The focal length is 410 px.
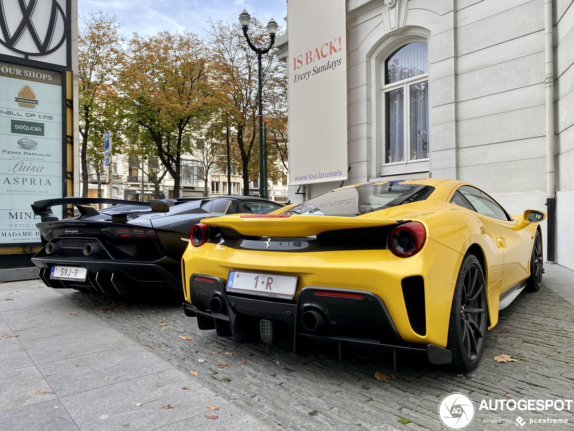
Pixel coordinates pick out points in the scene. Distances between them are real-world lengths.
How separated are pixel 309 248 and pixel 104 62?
974 inches

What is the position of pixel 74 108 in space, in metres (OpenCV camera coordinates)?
(-4.05, -2.05, 7.88)

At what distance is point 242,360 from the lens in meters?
2.97

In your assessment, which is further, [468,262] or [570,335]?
[570,335]

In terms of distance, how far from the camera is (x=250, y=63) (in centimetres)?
2453

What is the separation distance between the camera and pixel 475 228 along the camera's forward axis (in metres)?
2.81

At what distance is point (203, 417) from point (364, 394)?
90cm

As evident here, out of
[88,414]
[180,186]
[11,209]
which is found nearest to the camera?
[88,414]

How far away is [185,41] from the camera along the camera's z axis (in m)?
24.0

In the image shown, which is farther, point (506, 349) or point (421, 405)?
point (506, 349)

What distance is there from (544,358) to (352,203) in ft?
5.51

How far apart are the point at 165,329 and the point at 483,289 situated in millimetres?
2709

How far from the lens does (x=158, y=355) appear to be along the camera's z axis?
3084 mm

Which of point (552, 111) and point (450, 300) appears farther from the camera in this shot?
point (552, 111)

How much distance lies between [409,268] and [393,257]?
0.34ft

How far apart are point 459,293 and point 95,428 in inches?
80.8

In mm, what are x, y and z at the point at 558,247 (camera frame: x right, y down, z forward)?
(4570, 536, 6957)

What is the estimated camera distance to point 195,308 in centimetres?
310

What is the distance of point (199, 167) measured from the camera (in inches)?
1804

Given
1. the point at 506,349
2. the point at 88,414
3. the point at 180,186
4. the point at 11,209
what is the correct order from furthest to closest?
the point at 180,186 → the point at 11,209 → the point at 506,349 → the point at 88,414

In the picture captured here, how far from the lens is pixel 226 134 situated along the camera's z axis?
28.2 m

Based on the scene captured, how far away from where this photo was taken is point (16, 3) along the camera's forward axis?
734cm

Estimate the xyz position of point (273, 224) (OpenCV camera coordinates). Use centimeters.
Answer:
(-9, 5, 255)
